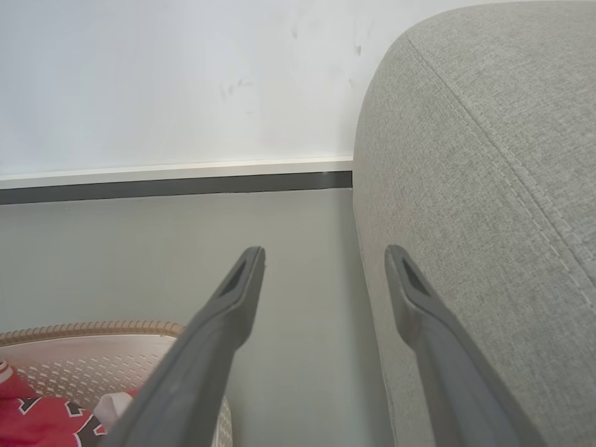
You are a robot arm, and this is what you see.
Point <444, 262> or point <219, 39>: which one is nearer the camera?

point <444, 262>

What depth would a depth sensor at the camera report for point <53, 244>? No need to be exact.

22 inches

Is point <298, 251> more remote from the camera than point <375, 31>? Yes or no?

yes

Guess how far point <97, 82> is from the lens. No need to be exact.

19 inches

